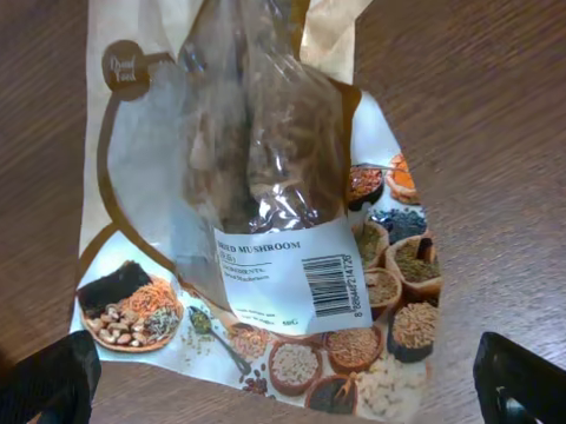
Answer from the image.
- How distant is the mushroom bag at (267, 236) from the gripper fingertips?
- around 33 mm
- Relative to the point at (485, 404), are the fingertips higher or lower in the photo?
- higher
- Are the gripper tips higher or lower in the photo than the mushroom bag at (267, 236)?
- lower
